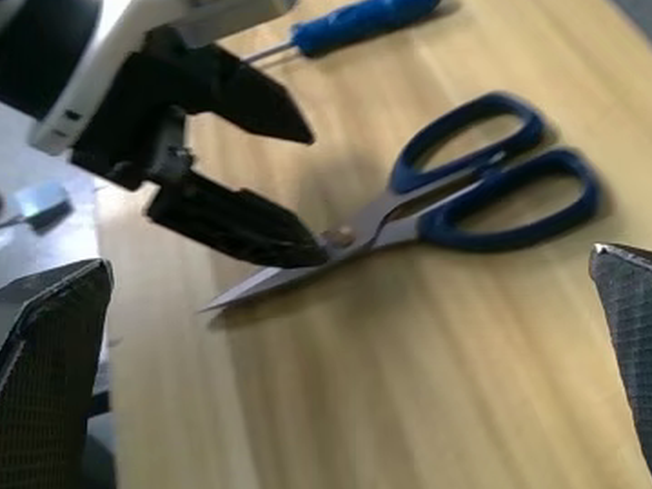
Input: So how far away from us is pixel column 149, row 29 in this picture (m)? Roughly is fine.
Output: 0.24 metres or so.
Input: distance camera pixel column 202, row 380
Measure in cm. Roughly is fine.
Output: The depth is 30 centimetres.
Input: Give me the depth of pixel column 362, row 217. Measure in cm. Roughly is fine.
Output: Estimated at 33 centimetres.
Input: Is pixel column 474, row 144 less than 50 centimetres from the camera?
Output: yep
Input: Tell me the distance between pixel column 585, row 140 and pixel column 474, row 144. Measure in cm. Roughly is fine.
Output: I get 5 centimetres.
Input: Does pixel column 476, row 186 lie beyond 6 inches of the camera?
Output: yep
